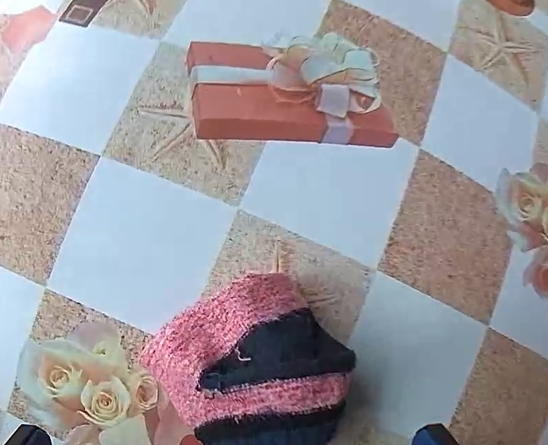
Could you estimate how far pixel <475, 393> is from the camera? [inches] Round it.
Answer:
~7 inches
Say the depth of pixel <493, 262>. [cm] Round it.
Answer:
~19 centimetres
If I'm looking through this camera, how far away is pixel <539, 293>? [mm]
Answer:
~192 millimetres
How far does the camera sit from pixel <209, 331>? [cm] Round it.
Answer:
~14 centimetres
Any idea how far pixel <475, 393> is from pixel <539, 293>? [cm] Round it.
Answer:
~6 centimetres
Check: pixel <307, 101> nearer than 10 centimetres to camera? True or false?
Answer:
False
